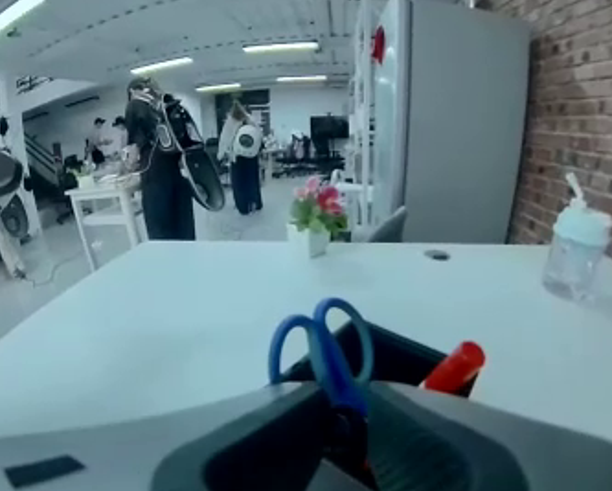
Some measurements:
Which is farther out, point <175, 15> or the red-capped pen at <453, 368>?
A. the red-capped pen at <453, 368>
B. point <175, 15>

B.

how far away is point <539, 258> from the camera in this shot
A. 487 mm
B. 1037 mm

A.

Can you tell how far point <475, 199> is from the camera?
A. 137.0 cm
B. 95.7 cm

B.

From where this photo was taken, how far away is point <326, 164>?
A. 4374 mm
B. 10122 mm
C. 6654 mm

A.

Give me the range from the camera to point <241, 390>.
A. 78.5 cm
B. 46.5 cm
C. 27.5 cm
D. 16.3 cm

C.

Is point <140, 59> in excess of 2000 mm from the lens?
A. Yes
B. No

A.

